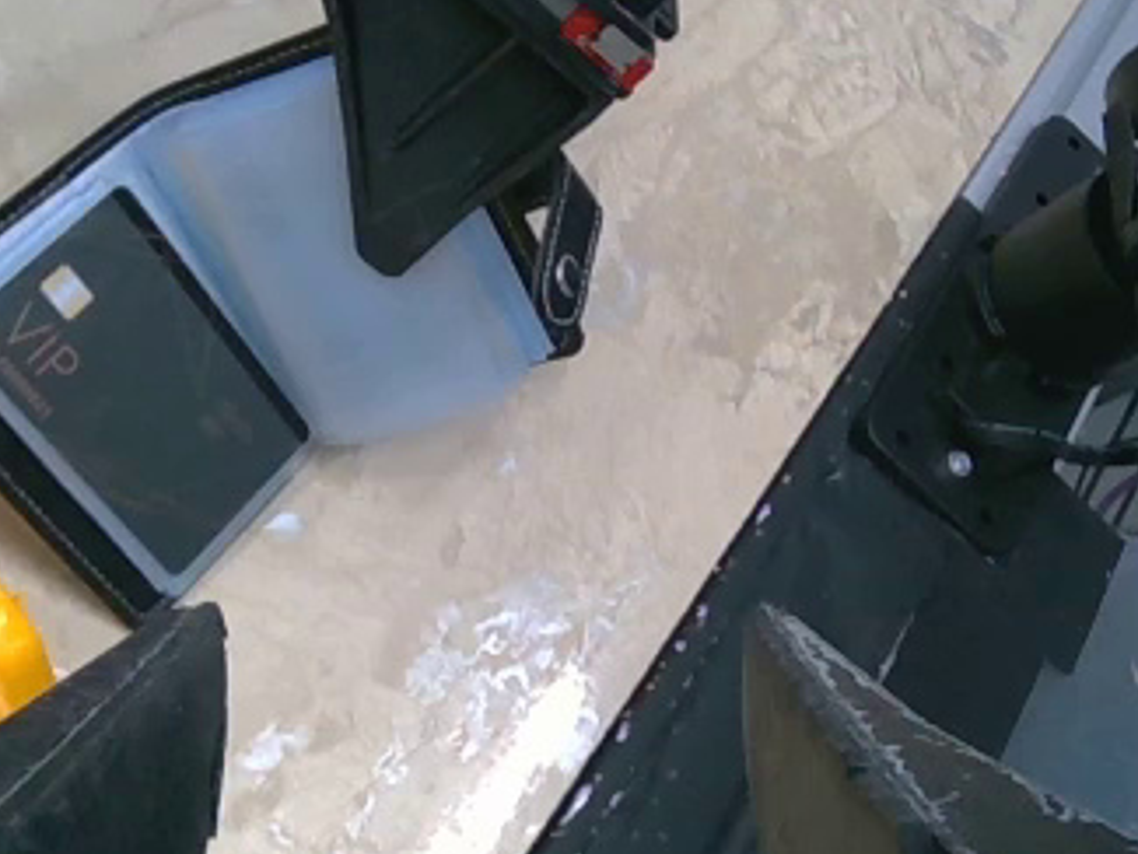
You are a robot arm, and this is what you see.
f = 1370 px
To push the dark card near column 106, row 341 aside, should the gripper travel along the left or right part of the frame?
=> left
Was the camera aimed too far left to have the dark card near column 106, row 341 centred?
=> no
